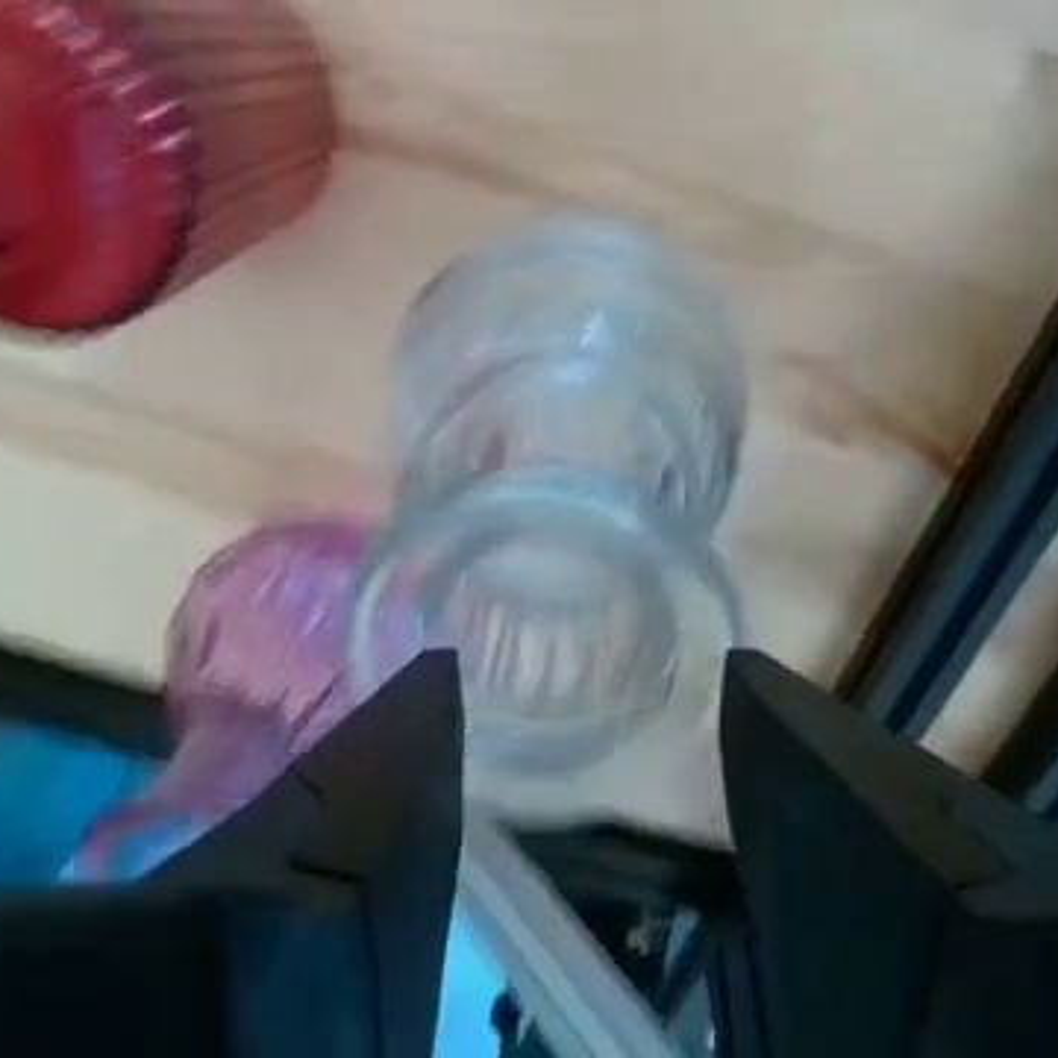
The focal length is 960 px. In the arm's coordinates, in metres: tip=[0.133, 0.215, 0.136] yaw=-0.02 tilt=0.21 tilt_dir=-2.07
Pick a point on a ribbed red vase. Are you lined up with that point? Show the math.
Ribbed red vase: pixel (27, 157)
Where the gripper would land: (613, 617)
Error right in the image: about -0.078 m
Error up in the image: about 0.049 m
Image right, in the arm's axes = (cos(yaw), sin(yaw)) = (cos(-0.02), sin(-0.02)) = (1.000, -0.020)
Image up, in the arm's axes = (-sin(yaw), cos(yaw)) = (0.020, 1.000)
Move = error right * image right + error up * image up = -0.078 * (1.000, -0.020) + 0.049 * (0.020, 1.000) = (-0.077, 0.051) m
New position = tip + move = (0.133, 0.215) + (-0.077, 0.051) = (0.056, 0.266) m
Distance to move = sqrt((-0.077)^2 + 0.051^2) = 0.092 m
Lined up (within 0.02 m)? 0.092 >= 0.02, so no
